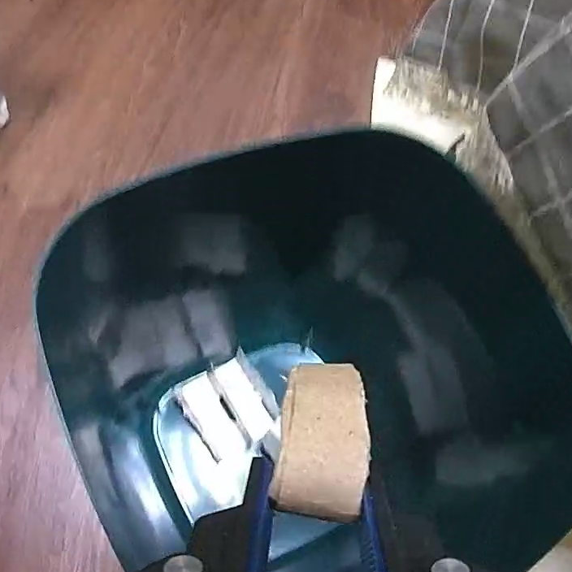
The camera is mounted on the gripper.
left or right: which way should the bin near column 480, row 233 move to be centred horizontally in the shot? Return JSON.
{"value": "left"}
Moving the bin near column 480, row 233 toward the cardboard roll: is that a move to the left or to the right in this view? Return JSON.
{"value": "left"}
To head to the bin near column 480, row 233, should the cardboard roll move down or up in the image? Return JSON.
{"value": "up"}
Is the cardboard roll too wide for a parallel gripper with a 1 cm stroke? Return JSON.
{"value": true}
